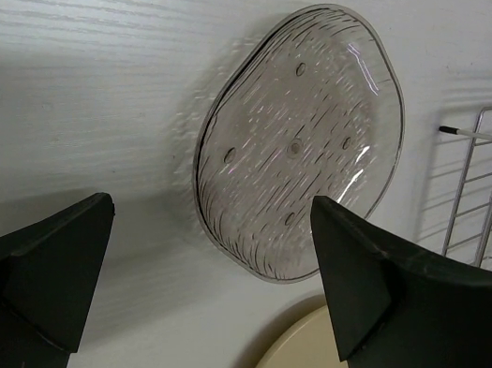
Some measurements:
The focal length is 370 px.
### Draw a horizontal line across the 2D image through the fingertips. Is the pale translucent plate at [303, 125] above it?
yes

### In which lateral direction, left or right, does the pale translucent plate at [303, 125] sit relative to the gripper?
right

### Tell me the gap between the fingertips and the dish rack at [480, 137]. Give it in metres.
about 0.233 m

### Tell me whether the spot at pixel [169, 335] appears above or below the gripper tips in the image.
below

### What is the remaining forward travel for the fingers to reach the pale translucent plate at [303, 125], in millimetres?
about 72 mm

